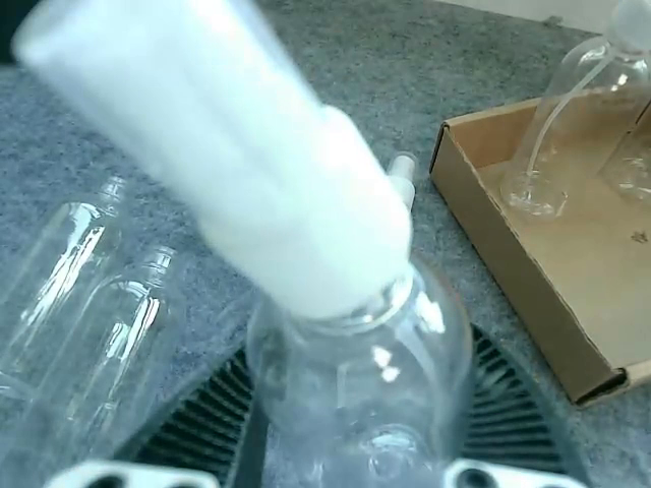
I need to know which of point <296, 412> and point <424, 173> is farther from the camera. -> point <424, 173>
how far away is point <5, 362> from the camera in this shot -> 8.2 in
How much distance separates the camera from point <457, 234>? -> 10.2 in
Compute the depth of point <130, 246> in camera coordinates. -> 9.8 in
Find the depth of point <513, 467>. -> 3.1 in
Tell me the distance from the viewpoint to point <143, 401>. -> 7.9 in
